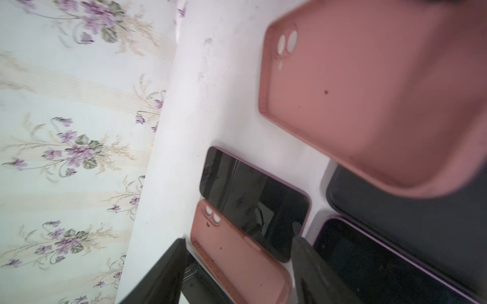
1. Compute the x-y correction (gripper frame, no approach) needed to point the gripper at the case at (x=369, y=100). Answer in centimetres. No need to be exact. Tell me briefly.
Move 6 cm to the right and 7 cm up.
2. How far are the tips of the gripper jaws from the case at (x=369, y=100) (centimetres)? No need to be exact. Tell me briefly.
It measures 9 cm.
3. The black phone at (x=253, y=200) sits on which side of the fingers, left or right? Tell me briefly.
Should be right.
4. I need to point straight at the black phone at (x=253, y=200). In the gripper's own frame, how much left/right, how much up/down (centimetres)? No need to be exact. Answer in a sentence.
The gripper should go 1 cm to the right and 5 cm down.
